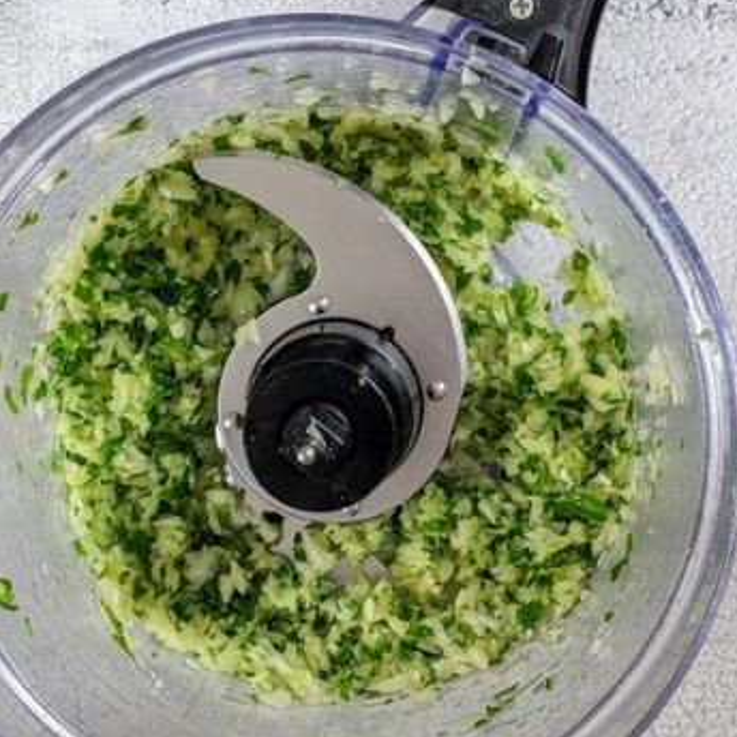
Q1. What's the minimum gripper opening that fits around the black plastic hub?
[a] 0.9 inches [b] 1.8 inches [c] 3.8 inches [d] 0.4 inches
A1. b

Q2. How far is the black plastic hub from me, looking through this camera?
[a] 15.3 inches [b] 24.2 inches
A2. b

